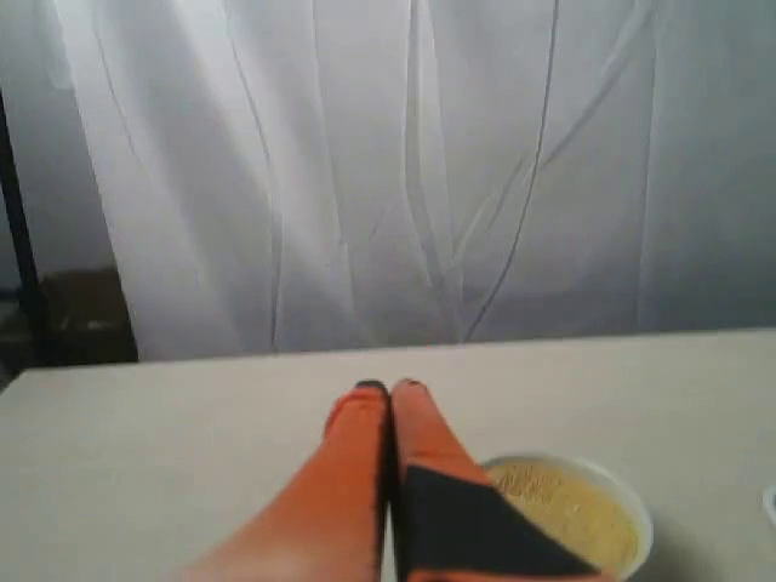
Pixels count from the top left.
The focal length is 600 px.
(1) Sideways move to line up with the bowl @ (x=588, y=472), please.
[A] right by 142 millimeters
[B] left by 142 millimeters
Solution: A
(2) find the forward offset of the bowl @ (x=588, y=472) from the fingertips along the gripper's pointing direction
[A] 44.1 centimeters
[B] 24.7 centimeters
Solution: B
